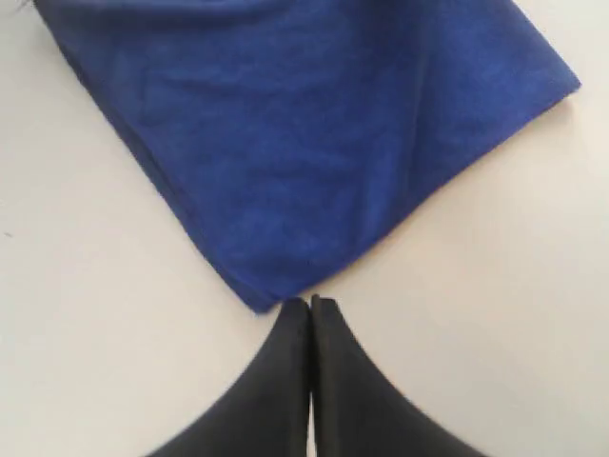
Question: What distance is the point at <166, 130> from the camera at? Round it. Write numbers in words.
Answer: thirty-two centimetres

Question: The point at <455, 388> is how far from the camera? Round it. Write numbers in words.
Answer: thirty-one centimetres

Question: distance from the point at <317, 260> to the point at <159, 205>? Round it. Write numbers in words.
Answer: eleven centimetres

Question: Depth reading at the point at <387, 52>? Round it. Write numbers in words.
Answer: thirty-six centimetres

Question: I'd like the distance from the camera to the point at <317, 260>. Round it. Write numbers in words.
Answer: thirty-one centimetres

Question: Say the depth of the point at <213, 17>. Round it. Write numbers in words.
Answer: thirty-three centimetres

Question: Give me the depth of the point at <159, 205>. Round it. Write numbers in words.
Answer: thirty-two centimetres

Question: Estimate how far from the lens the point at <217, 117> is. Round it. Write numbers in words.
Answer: thirty-three centimetres

